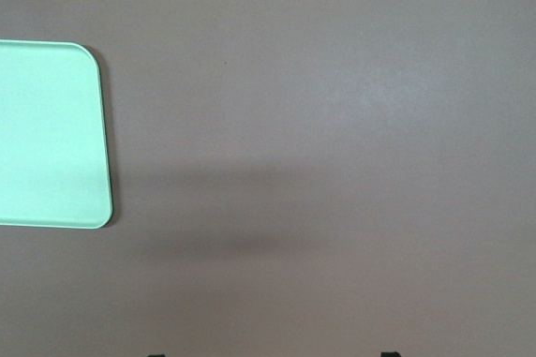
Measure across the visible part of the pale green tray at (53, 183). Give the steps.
Physical size ~ 27.3 cm
Opposite edges: (54, 42), (54, 226)
Size in the image = 226 - 42 = 184 px
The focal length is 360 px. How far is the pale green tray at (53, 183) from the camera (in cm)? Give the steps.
Distance from the camera = focal length * physical size / size in the image = 360 * 27.3 / 184 = 53.4 cm
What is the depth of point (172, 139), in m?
0.533
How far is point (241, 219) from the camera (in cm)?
56.3
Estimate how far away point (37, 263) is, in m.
0.601
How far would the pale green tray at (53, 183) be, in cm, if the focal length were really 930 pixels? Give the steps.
Distance from the camera = focal length * physical size / size in the image = 930 * 27.3 / 184 = 138.0 cm
